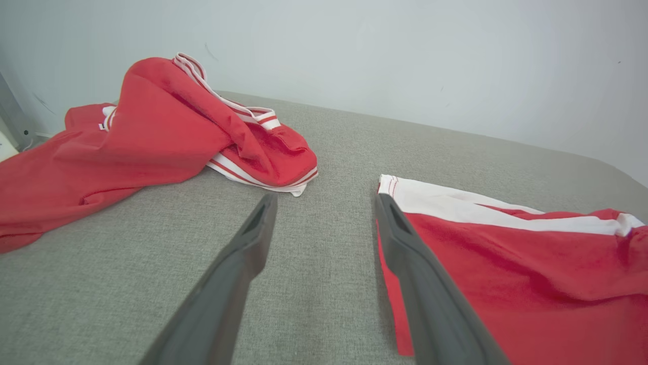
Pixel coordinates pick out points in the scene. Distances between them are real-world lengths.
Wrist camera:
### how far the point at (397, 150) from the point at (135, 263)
about 30.0 cm

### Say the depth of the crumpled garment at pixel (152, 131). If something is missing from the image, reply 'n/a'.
about 20.1 cm

